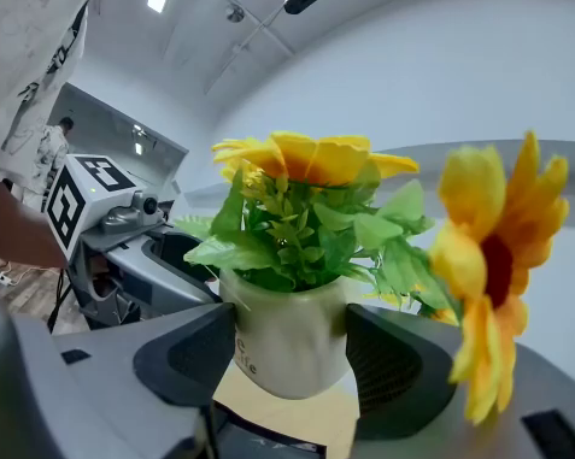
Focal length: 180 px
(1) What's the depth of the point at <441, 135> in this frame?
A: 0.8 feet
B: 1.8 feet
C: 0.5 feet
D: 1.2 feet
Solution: D
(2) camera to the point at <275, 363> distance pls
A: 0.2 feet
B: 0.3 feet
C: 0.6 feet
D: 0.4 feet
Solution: B
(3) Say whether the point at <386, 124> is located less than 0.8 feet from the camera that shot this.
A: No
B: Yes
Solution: A
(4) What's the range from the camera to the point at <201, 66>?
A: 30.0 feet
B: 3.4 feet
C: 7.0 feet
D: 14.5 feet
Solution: C
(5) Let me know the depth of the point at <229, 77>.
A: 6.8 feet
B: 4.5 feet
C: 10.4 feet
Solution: A
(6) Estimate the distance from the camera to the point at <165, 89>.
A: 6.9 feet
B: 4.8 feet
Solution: A
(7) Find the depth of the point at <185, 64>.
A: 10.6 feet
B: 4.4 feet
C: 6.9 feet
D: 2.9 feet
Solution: C
